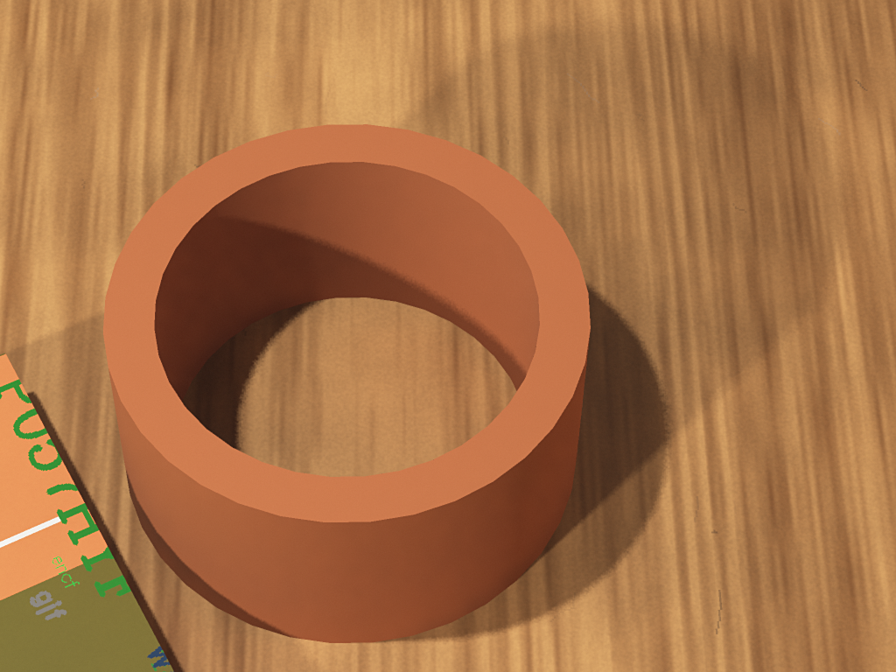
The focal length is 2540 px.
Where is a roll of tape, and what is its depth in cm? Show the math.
Location: (329, 245)
Edges: (314, 127), (399, 637)
Size in the image = √((399 − 314)² + (637 − 127)²) = 517 px
Real size ≈ 10.7 cm
Distance = focal length × real size ÷ size in the image = 2540 × 10.7 ÷ 517 = 52.6 cm
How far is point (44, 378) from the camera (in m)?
0.550
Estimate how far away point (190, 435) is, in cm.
48.5
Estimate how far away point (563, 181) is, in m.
0.582
